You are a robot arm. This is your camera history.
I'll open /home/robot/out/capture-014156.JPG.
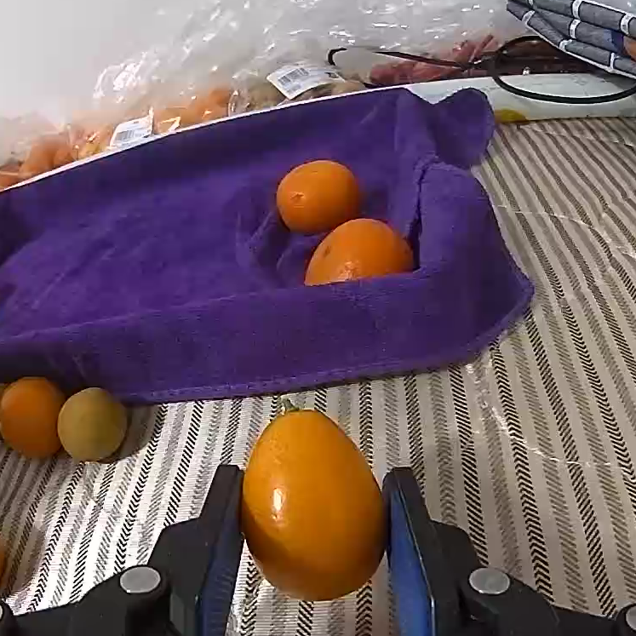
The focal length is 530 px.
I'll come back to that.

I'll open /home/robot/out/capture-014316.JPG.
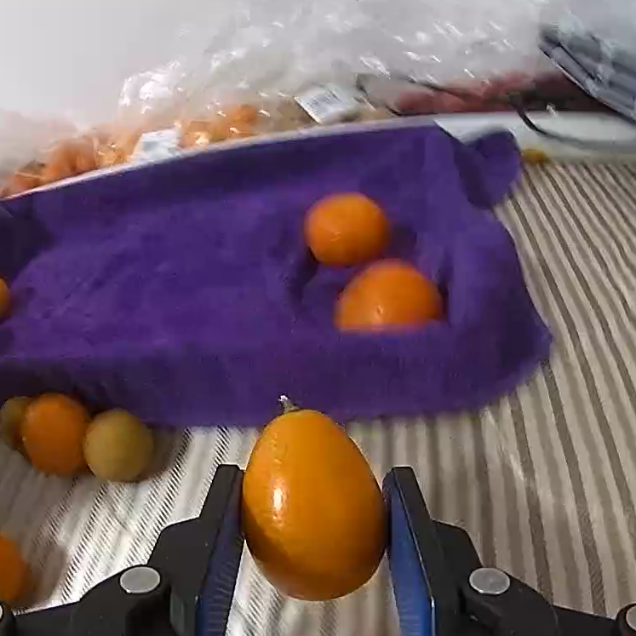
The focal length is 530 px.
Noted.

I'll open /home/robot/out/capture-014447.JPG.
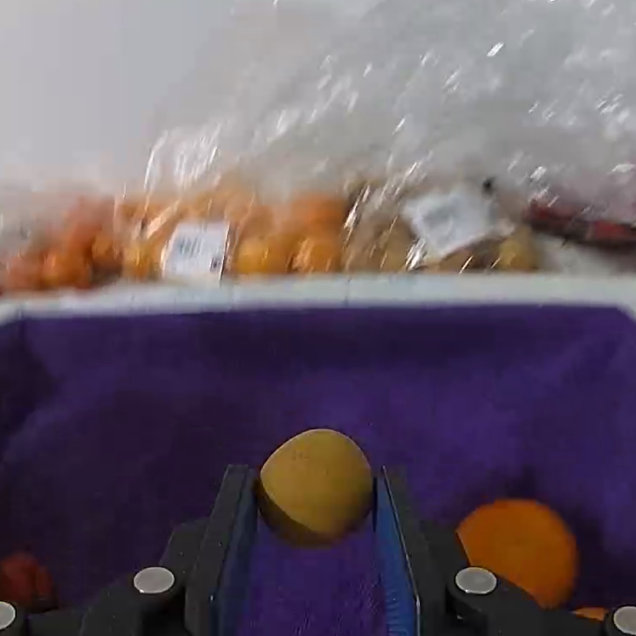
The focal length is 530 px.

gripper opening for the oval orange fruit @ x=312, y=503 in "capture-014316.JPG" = 3.0 cm.
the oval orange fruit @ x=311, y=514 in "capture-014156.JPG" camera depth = 9.8 cm.
